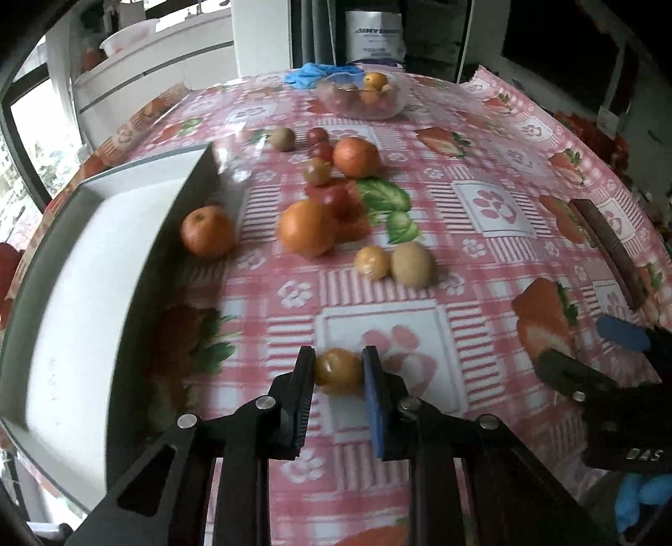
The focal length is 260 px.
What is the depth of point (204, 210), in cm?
14.6
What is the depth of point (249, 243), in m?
0.17
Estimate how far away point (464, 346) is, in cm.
13.4
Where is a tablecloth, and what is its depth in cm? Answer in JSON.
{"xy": [483, 261], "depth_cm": 16.7}
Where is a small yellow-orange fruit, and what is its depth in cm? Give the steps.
Location: (339, 371)
Edges: (339, 347), (339, 395)
Size in pixels = 395 - 347 = 48 px
Physical size ≈ 2.2 cm
Distance from the camera = focal length · physical size / size in pixels = 260 · 2.2 / 48 = 11.9 cm
